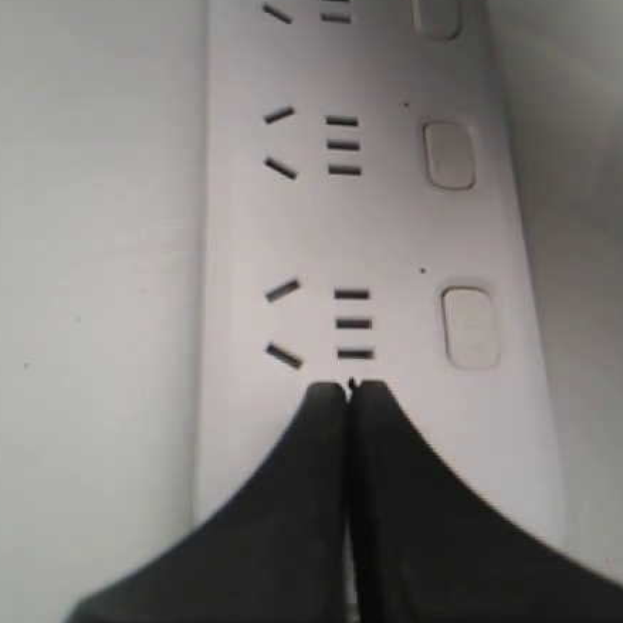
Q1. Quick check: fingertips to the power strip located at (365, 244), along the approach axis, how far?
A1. 3.4 centimeters

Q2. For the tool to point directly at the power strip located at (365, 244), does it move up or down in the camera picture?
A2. up

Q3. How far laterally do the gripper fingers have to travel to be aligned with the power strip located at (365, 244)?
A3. right: 0.4 centimeters

